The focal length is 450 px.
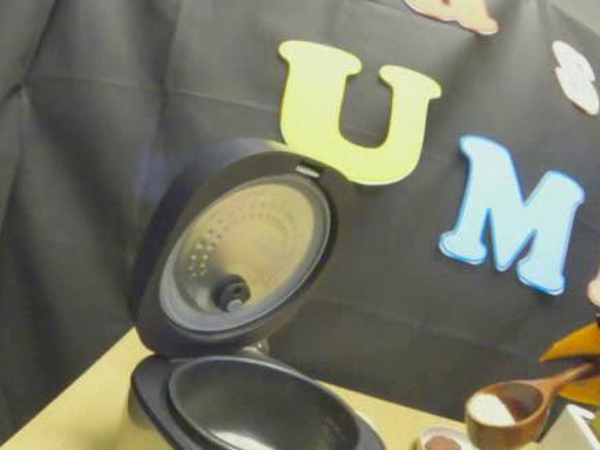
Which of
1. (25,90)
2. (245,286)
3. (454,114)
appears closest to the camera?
(245,286)

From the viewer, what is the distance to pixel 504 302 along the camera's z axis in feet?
3.282

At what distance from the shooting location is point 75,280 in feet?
2.914

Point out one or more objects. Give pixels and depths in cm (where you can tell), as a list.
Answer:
- wooden spoon (515, 410)
- rice cooker (252, 431): 51.0 cm

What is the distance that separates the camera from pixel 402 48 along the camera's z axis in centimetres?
98.3

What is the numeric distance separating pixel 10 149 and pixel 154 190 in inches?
13.35

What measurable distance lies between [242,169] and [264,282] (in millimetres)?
198

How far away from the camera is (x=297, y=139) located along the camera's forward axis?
3.117ft

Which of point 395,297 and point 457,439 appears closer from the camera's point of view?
point 457,439

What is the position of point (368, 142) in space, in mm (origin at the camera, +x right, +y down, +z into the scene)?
(161, -208, 967)

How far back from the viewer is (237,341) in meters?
0.524

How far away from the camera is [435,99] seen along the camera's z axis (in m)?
0.990

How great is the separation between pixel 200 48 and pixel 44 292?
74.6 centimetres

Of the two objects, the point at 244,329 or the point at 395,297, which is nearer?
the point at 244,329

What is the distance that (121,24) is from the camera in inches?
34.87

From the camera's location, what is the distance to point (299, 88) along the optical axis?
3.143 ft

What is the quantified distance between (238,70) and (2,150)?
0.555m

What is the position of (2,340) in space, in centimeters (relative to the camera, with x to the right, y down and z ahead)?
(-71.4, 30.4, 84.9)
